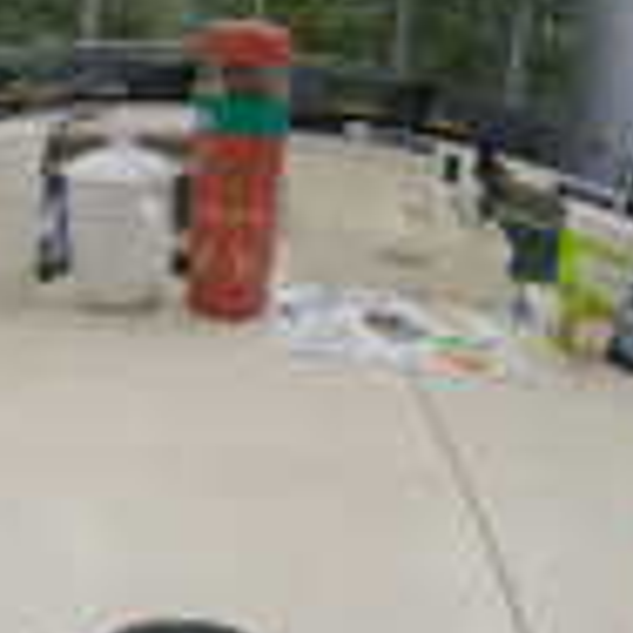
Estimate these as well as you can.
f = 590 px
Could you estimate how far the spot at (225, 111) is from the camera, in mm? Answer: 389
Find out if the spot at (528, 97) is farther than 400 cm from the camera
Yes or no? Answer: yes
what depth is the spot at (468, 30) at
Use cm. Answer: 514.1
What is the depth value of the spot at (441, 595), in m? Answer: 0.235
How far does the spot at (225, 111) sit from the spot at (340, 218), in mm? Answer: 204
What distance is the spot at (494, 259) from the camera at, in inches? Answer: 22.3
